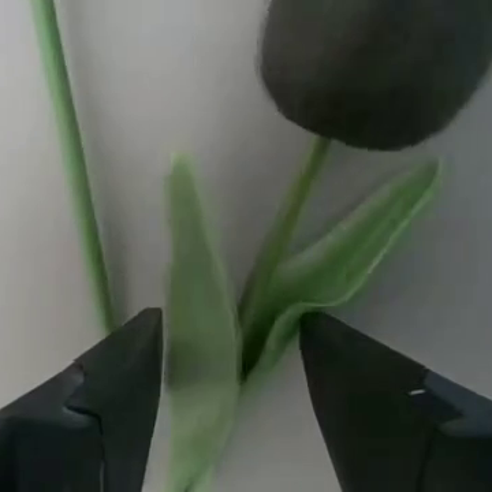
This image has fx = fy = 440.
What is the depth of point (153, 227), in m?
0.110
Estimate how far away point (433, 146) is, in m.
0.091
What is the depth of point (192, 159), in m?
0.102
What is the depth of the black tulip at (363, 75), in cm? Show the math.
Real size: about 4.3 cm
Opposite edges: (260, 75), (485, 75)
Apparent size = 485 - 260 = 225 px
Distance = focal length * real size / apparent size = 440 * 4.3 / 225 = 8.4 cm
